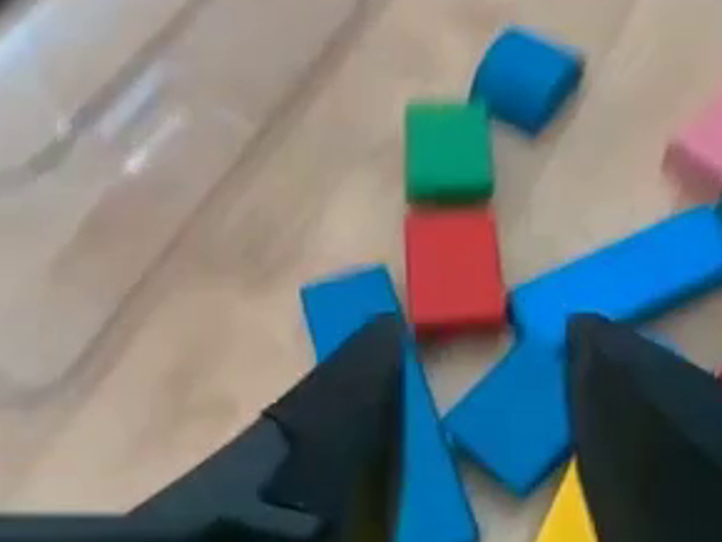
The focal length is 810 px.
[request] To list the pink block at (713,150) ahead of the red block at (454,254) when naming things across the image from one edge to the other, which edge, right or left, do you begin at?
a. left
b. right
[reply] b.
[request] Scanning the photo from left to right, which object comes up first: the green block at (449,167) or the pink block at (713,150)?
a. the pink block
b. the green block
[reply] b.
